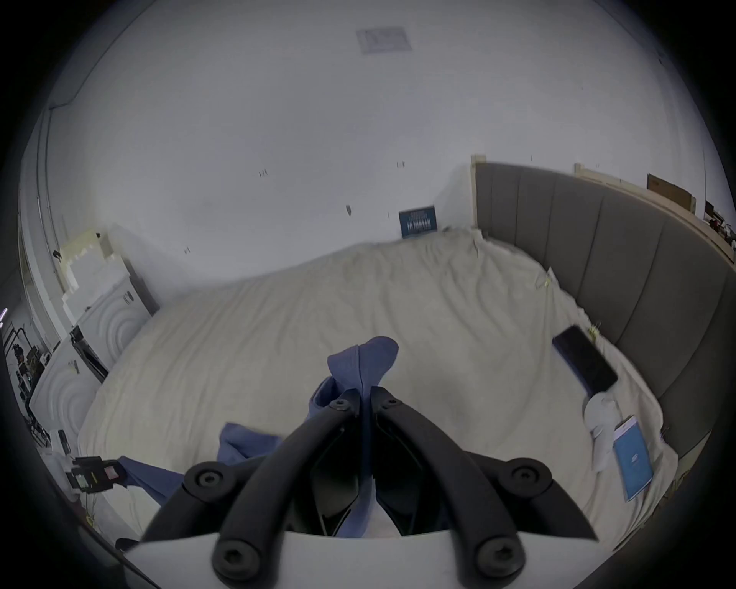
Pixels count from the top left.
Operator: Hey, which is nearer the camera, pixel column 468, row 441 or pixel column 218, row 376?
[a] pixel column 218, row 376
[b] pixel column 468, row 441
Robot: b
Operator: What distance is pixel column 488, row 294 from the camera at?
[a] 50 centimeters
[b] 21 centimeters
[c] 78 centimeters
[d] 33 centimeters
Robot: a
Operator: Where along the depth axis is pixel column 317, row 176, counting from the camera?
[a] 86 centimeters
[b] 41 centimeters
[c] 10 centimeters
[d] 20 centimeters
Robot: a
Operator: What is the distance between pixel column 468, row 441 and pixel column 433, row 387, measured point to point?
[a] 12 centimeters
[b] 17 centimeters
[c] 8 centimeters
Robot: a
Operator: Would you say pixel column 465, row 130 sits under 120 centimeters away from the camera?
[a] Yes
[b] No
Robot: a
